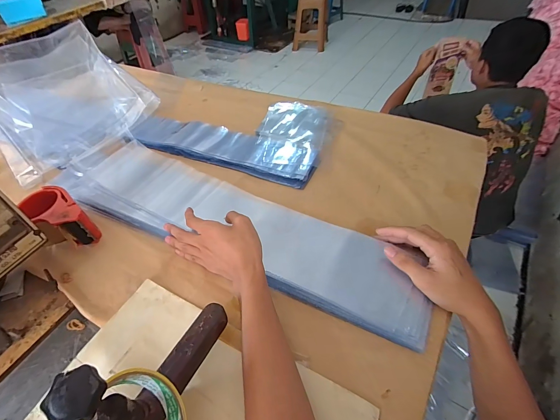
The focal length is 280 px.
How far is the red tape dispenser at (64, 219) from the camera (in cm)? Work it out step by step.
Endpoints: (35, 191), (87, 245)
Actual span ≈ 12.6 cm
Apparent span = √((87 - 35)² + (245 - 191)²) = 75 px
Depth = focal length × actual span / apparent span = 280 × 12.6 / 75 = 47.0 cm
